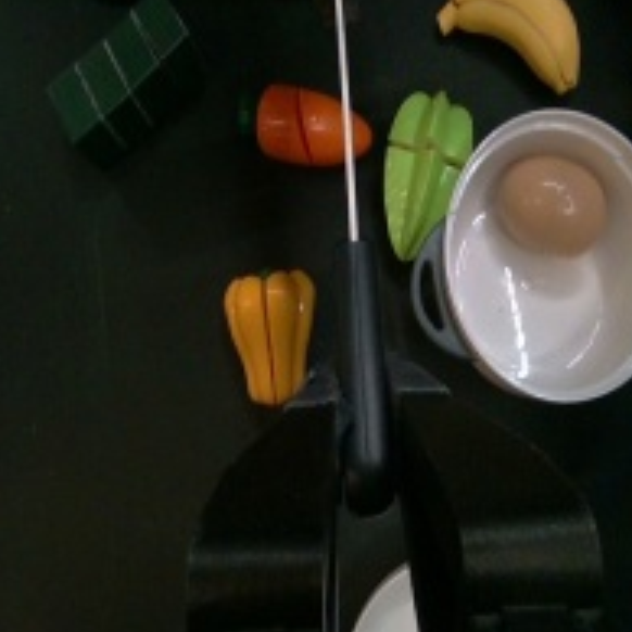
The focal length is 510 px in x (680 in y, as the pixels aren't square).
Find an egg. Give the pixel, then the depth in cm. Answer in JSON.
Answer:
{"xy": [555, 229], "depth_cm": 27.5}

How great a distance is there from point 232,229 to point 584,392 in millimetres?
206

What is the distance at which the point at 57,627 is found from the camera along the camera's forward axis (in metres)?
0.288

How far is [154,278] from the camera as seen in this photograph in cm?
31.6

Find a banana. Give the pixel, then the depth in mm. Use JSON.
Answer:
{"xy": [516, 21], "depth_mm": 296}

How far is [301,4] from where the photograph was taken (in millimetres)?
336

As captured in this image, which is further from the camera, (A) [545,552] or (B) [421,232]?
(B) [421,232]

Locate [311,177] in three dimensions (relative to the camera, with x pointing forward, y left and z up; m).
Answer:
(0.316, 0.003, 0.064)

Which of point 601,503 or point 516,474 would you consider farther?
point 601,503

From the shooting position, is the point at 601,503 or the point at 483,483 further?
the point at 601,503

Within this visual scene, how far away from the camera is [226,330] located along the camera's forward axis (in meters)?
0.306

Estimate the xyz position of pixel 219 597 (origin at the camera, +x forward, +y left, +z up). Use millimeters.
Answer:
(71, 13, -29)

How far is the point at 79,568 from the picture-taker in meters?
0.292

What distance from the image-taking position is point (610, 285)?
27.9cm

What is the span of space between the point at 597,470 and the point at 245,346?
7.81 inches

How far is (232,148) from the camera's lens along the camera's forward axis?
32.5 centimetres

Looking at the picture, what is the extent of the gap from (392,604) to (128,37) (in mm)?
282

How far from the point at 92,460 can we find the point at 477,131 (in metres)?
0.272

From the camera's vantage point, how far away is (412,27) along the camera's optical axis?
325 mm
